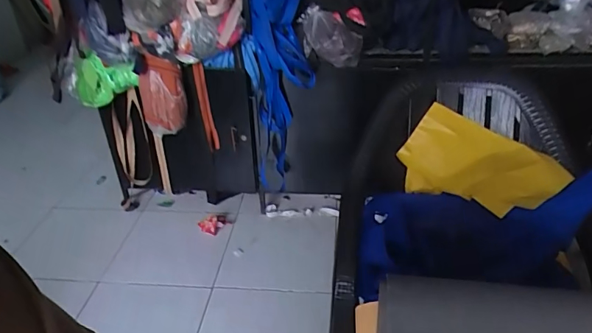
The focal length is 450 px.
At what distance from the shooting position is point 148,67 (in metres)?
1.476

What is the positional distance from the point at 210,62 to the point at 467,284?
1.172m

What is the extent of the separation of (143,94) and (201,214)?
22.90 inches

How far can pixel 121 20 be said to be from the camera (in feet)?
4.746

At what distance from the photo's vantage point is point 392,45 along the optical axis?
1.493 metres

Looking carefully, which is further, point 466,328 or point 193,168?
point 193,168

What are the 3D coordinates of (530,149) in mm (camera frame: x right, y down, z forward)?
(587, -43, 1135)

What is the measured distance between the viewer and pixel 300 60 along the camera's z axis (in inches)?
56.44

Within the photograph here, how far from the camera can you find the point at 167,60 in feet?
4.769

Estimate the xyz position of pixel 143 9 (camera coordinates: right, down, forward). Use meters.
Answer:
(-0.466, -0.480, 1.391)

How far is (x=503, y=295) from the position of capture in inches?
17.67

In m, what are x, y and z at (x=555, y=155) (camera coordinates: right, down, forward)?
(0.650, -0.029, 1.135)

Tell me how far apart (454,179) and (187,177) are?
101.3 centimetres

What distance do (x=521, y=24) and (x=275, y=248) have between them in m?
1.135

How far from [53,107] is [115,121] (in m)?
0.993

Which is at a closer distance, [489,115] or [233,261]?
[489,115]

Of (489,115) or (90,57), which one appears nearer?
(489,115)

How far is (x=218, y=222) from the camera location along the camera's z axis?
5.789 feet

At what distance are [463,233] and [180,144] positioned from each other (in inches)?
40.01

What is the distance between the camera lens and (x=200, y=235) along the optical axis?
1769 millimetres

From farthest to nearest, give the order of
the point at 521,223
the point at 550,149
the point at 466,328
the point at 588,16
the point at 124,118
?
the point at 124,118 > the point at 588,16 > the point at 550,149 > the point at 521,223 > the point at 466,328

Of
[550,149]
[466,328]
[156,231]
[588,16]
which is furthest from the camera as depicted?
[156,231]

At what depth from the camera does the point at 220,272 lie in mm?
1577
